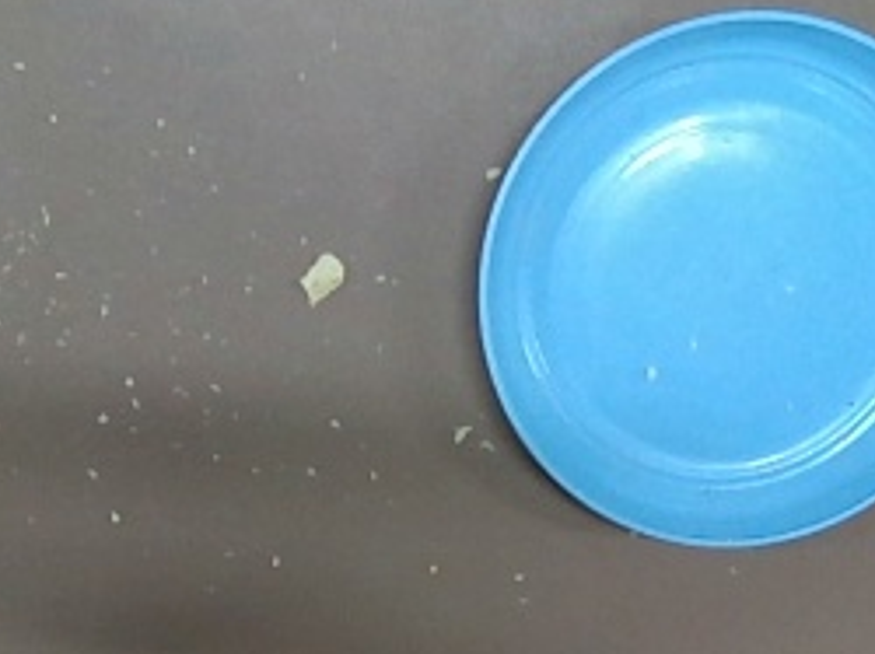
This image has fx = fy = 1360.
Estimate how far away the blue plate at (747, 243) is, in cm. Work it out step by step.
Actual size ≈ 19.8 cm
Edge pixels: (742, 15), (742, 543)
Size in the image = 543 - 15 = 528 px
Depth = focal length × actual size / size in the image = 1360 × 19.8 / 528 = 51.0 cm
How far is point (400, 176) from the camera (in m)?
0.51
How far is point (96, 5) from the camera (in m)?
0.49
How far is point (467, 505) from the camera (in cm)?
53.9
